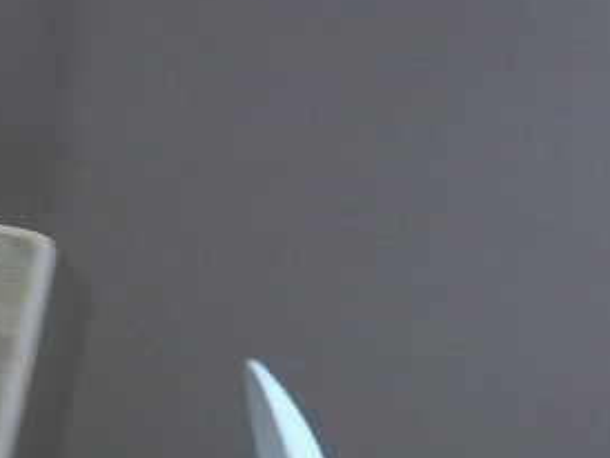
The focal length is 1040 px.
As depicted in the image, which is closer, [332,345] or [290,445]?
[290,445]

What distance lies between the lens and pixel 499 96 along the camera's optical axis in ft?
0.999

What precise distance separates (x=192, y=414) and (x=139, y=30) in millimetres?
110

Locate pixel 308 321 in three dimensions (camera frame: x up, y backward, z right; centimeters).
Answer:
(-2.6, -29.4, 0.1)

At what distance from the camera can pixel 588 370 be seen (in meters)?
0.302

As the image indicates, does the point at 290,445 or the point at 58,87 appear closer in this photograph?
the point at 290,445

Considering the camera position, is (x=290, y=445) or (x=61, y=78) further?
(x=61, y=78)

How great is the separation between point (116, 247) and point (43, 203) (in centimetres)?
2.4

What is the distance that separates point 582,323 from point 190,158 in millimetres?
121

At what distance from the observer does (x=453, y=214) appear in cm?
30.1

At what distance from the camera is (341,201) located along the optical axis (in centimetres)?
29.8

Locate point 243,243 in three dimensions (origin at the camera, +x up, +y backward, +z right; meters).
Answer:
(-0.004, -0.294, -0.017)

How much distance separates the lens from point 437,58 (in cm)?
30.3

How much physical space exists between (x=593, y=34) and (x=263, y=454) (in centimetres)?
19.3

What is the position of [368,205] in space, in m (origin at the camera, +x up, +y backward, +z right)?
(0.007, -0.299, 0.018)

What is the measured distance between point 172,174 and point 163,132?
12 millimetres

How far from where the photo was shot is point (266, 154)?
29.6 centimetres

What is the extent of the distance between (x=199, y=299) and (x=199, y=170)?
0.120ft

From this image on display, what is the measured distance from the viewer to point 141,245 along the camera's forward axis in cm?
29.0

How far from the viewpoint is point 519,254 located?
0.302m

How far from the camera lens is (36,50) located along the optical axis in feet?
0.953
